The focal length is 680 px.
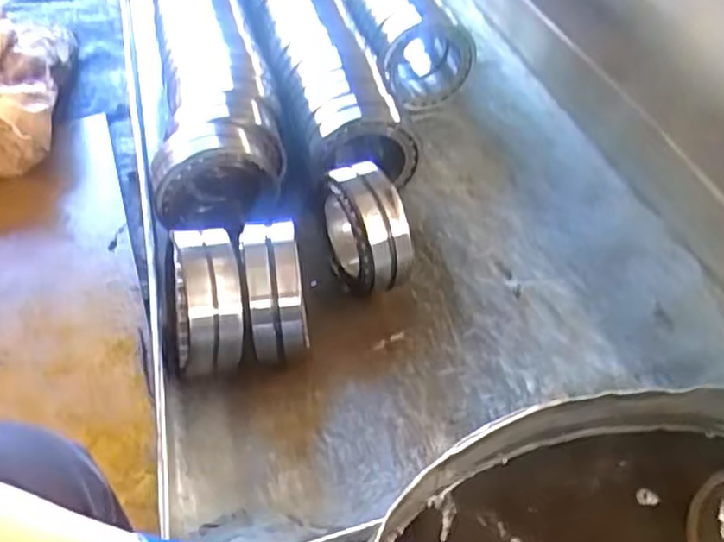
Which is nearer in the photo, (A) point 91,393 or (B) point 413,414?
(B) point 413,414

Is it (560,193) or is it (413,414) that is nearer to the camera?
(413,414)

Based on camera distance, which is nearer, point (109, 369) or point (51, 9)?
point (109, 369)

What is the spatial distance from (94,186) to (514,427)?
907 mm

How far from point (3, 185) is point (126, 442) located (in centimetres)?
54.5

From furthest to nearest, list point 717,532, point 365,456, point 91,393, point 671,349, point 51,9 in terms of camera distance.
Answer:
point 51,9 > point 91,393 > point 671,349 > point 365,456 > point 717,532

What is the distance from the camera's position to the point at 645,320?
2.731 ft

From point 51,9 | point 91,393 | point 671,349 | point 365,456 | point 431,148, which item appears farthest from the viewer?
point 51,9

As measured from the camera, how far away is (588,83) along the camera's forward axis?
1081 mm

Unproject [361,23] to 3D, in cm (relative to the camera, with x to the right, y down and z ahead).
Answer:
(-0.1, -40.2, 110.9)

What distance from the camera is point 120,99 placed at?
139.3 centimetres

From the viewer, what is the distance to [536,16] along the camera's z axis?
46.47 inches

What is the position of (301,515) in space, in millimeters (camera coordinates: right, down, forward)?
(-61, 249, 695)

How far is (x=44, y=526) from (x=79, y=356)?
698 millimetres

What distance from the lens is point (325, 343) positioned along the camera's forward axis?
0.923 meters

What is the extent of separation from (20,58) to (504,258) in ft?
3.427

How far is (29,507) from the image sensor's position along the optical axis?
0.314 meters

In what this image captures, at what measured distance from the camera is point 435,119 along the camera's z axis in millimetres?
1138

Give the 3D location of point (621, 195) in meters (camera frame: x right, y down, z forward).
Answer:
(0.369, -0.107, 0.970)

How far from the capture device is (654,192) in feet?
3.121

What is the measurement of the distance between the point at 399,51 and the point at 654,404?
0.730m

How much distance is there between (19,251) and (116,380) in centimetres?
31.2

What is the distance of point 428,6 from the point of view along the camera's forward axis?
42.48 inches
